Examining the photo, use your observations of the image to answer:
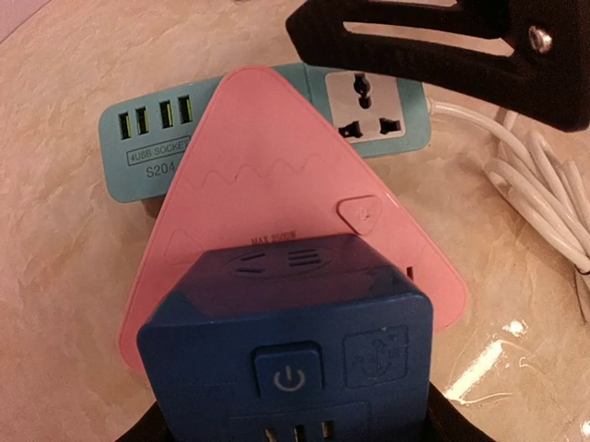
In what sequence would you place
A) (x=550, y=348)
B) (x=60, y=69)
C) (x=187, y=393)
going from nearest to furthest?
1. (x=187, y=393)
2. (x=550, y=348)
3. (x=60, y=69)

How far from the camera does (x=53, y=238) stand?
0.166m

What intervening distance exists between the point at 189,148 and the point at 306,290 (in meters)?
0.072

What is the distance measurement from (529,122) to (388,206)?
16.0 cm

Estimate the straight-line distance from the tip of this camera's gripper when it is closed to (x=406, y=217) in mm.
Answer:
68

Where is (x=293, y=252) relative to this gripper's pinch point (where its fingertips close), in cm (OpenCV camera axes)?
(-0.2, -4.1, 0.2)

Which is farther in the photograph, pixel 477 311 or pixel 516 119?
pixel 516 119

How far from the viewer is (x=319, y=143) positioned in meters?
0.110

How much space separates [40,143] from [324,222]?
0.728 feet

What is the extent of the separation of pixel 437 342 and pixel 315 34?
0.146 metres

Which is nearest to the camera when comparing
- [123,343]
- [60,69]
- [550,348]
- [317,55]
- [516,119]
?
[317,55]

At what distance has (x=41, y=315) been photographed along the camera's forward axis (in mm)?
152

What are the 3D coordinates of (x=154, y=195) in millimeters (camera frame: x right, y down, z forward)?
(-66, -12, 142)

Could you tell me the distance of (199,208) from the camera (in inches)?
4.42

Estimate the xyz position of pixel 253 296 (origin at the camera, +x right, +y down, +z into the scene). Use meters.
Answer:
(-0.009, 0.016, 0.066)

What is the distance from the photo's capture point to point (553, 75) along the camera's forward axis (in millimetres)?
53

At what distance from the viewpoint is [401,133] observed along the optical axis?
13.4cm

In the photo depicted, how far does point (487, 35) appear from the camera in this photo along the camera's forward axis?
77 mm

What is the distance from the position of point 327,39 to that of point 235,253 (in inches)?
2.82

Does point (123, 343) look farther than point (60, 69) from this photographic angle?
No

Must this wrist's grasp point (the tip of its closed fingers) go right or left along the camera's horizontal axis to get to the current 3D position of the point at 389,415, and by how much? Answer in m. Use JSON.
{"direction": "right", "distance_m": 0.019}

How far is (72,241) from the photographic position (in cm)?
16.5

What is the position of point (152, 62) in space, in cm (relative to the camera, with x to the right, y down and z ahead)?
(-10.3, -11.5, 20.0)

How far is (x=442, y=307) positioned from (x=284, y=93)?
10.3 cm

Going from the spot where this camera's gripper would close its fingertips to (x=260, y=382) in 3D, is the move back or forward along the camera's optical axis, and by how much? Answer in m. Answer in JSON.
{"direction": "back", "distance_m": 0.038}

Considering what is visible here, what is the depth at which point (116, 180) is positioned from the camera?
0.141 meters
